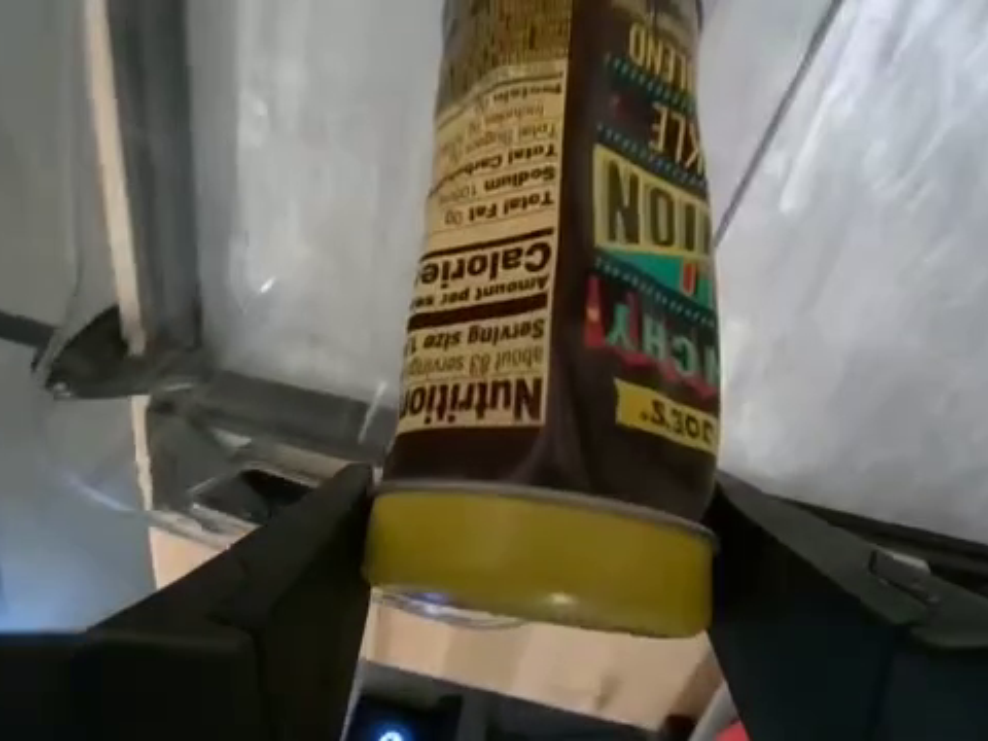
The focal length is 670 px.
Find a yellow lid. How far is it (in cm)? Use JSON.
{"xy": [536, 558], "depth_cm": 7.6}
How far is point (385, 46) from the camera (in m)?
0.229
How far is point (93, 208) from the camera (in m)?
0.279
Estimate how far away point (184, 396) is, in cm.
30.1
